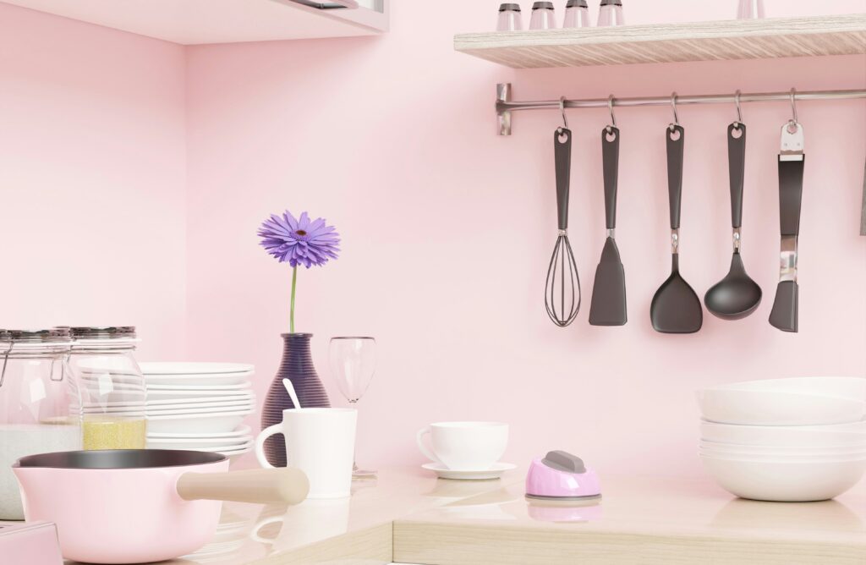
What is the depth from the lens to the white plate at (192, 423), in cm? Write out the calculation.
Edges: (146, 427), (246, 423)
Actual size across the line of sight ≈ 14.3 cm
Size in pixels = sqrt((246 - 146)^2 + (427 - 423)^2) = 100 px
Focal length ≈ 2050 px
Distance = focal length * actual size / size in pixels = 2050 * 14.3 / 100 = 293.1 cm
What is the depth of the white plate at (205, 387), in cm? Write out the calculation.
Edges: (146, 388), (251, 386)
Actual size across the line of sight ≈ 15.1 cm
Size in pixels = sqrt((251 - 146)^2 + (388 - 386)^2) = 105 px
Distance = focal length * actual size / size in pixels = 2050 * 15.1 / 105 = 294.8 cm
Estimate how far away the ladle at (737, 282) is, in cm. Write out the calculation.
Edges: (739, 91), (709, 312)
Actual size across the line of sight ≈ 32.7 cm
Size in pixels = sqrt((739 - 709)^2 + (312 - 91)^2) = 223 px
Distance = focal length * actual size / size in pixels = 2050 * 32.7 / 223 = 300.6 cm
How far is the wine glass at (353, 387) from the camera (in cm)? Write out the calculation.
Edges: (353, 336), (353, 476)
Actual size across the line of sight ≈ 21.2 cm
Size in pixels = 476 - 336 = 140 px
Distance = focal length * actual size / size in pixels = 2050 * 21.2 / 140 = 310.4 cm
